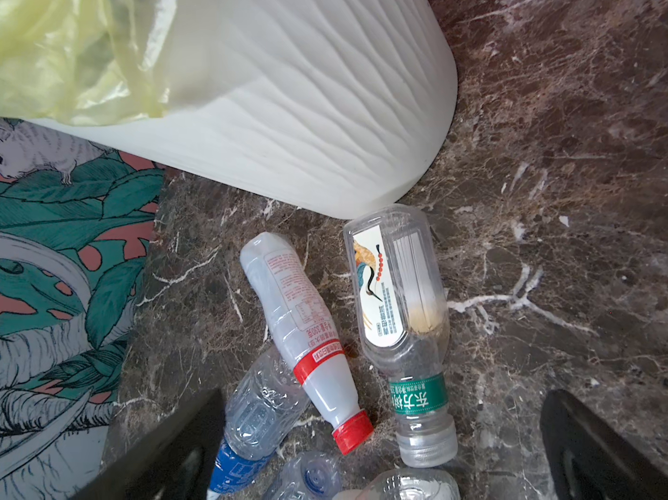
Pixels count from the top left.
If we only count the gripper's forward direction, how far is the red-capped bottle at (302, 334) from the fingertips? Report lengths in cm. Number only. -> 14.2
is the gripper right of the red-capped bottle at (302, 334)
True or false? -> true
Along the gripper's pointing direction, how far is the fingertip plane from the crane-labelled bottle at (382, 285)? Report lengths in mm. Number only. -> 118
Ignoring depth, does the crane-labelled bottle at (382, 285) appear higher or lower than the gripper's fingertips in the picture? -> higher
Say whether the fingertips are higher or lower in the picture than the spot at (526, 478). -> higher
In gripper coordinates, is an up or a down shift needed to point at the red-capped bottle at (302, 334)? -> down
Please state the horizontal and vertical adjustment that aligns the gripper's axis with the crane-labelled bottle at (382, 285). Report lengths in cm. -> right by 0.1, then down by 4.7
